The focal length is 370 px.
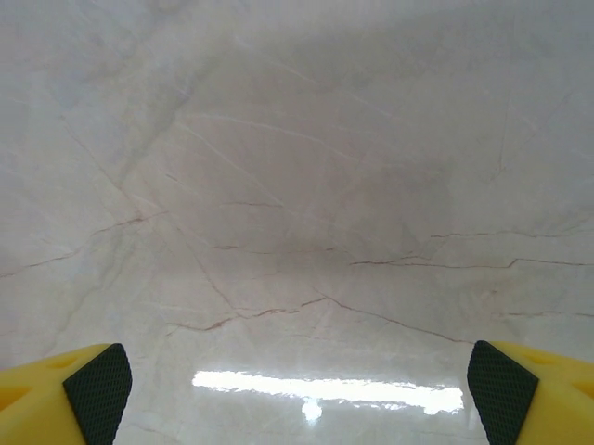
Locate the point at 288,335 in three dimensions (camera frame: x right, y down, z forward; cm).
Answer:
(-0.2, 4.1, 13.6)

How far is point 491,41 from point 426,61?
0.019 metres

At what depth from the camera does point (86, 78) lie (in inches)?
5.97

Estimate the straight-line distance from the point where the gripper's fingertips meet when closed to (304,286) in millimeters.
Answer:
41

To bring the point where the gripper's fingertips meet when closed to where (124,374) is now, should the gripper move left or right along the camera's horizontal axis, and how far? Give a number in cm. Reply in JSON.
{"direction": "left", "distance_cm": 4.4}

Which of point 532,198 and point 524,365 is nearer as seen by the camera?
point 524,365

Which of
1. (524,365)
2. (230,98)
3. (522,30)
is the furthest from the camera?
(230,98)

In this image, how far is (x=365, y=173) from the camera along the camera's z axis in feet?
0.404

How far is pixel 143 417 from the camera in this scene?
0.518 ft

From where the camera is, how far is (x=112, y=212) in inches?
6.04

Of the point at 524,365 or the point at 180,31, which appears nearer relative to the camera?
the point at 524,365

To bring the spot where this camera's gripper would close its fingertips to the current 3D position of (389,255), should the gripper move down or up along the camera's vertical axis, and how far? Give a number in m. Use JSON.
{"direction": "up", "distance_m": 0.024}

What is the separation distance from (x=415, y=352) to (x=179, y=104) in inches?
4.93

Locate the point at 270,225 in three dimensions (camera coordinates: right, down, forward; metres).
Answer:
(-0.008, 0.001, 0.134)

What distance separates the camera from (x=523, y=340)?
113 millimetres

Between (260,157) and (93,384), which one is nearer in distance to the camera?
(93,384)

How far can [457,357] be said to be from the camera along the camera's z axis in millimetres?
119

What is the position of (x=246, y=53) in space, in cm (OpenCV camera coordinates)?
(-1.7, -6.2, 13.1)

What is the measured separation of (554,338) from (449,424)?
44 millimetres

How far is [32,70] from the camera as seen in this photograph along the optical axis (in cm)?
15.9

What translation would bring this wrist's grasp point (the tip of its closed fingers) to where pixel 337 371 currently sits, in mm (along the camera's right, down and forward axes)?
(15, 18, 39)

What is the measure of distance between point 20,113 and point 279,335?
0.498 ft

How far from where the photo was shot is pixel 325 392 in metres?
0.133

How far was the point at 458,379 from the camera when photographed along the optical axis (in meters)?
0.120

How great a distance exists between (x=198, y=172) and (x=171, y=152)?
0.014m

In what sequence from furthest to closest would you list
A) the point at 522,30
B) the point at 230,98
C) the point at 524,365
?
the point at 230,98, the point at 522,30, the point at 524,365

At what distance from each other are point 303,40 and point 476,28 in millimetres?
55
